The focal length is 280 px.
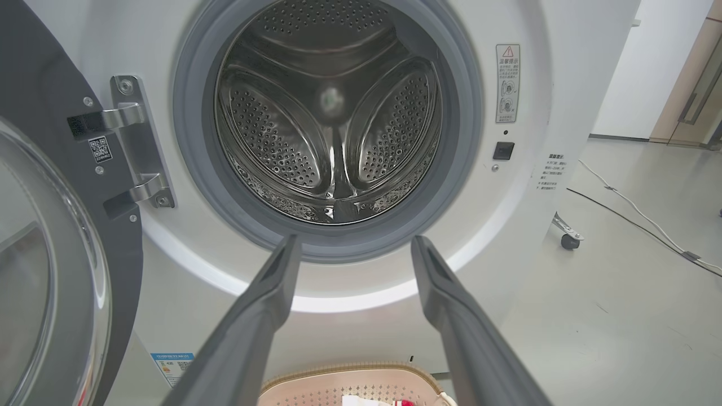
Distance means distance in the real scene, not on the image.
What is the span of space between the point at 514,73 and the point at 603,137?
3.465 metres

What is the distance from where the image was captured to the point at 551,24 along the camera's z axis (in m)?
0.239

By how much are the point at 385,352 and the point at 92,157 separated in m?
0.449

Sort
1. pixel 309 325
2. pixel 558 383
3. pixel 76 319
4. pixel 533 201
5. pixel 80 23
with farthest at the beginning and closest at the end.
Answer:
pixel 558 383 → pixel 309 325 → pixel 533 201 → pixel 80 23 → pixel 76 319

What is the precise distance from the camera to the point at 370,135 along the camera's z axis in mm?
625

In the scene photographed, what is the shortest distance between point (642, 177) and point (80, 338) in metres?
2.633

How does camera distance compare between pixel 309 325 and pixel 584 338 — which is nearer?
pixel 309 325

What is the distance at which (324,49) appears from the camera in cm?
49.8

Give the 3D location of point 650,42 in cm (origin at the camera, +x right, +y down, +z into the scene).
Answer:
(260.7, -162.8, 226.4)

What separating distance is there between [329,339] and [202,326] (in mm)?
182

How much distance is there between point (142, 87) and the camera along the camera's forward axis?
0.245 metres

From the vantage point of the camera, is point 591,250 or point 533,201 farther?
point 591,250

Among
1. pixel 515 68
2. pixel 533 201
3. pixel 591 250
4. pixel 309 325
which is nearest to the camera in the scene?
pixel 515 68

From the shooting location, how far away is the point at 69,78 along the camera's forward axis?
187 mm

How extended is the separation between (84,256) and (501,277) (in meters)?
0.442

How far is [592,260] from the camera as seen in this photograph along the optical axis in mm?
936

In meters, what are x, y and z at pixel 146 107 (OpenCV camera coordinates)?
(-0.203, -0.109, 0.253)

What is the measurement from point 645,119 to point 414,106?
349.7cm

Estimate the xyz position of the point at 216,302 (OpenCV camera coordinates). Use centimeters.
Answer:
(-18.9, 10.7, 36.2)

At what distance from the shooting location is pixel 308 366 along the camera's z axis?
18.03 inches

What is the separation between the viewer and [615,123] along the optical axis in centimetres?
264.2

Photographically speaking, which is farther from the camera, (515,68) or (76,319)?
(515,68)

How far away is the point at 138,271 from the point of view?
0.266m
